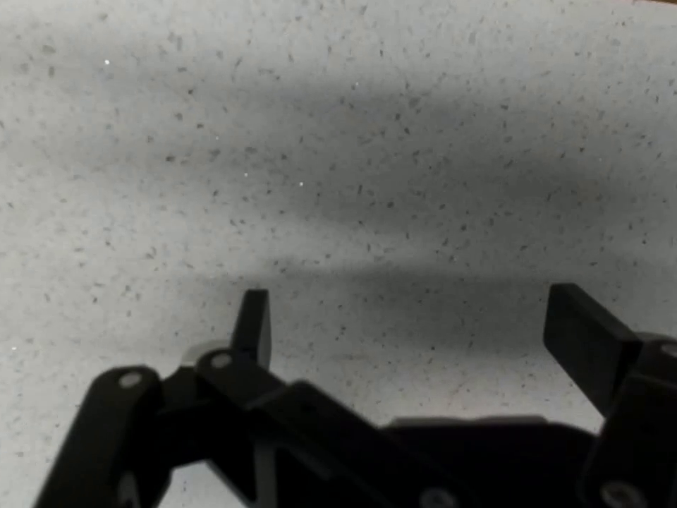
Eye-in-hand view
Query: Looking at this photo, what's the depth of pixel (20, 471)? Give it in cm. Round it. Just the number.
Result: 23
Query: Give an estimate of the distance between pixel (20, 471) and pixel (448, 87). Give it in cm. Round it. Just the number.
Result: 25
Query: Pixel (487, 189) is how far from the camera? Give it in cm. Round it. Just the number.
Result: 21
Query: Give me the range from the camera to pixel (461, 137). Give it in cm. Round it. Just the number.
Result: 20
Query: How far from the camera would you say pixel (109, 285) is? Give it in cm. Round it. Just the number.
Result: 20
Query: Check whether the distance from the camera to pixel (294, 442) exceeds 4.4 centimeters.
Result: Yes
